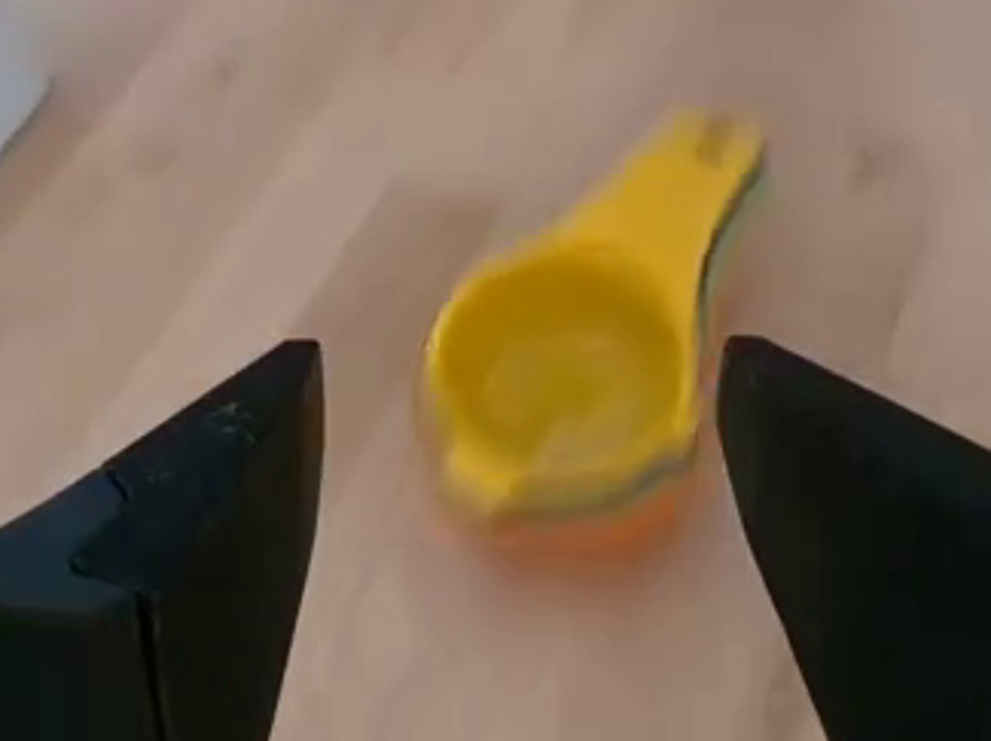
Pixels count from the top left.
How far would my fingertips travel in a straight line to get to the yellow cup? 0.191 m
